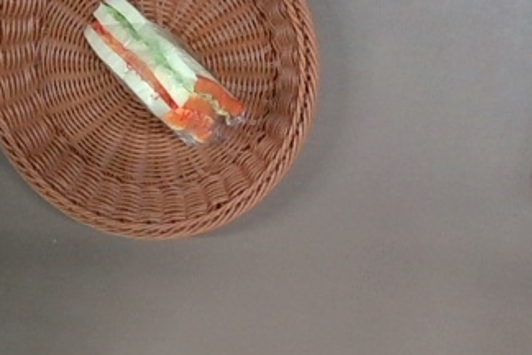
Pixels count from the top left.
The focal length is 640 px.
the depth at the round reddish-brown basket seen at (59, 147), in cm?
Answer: about 59.8 cm
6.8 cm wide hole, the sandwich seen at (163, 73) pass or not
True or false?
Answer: true
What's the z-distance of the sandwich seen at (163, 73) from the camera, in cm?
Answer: about 48.6 cm
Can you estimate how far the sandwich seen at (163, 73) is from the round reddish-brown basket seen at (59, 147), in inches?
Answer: about 6.5 in
